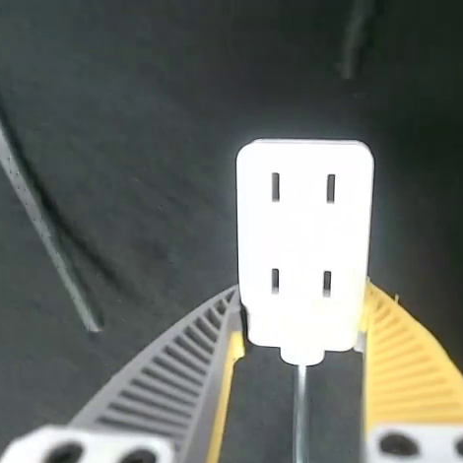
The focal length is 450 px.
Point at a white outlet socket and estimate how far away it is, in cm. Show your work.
Position in the image: (305, 252)
Edge pixels: (238, 252), (367, 252)
Apparent size = 367 - 238 = 129 px
True size ~ 3.3 cm
Depth = focal length * true size / apparent size = 450 * 3.3 / 129 = 11.5 cm
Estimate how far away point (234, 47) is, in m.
0.150
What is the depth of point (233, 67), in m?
0.151
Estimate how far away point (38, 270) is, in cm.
18.3
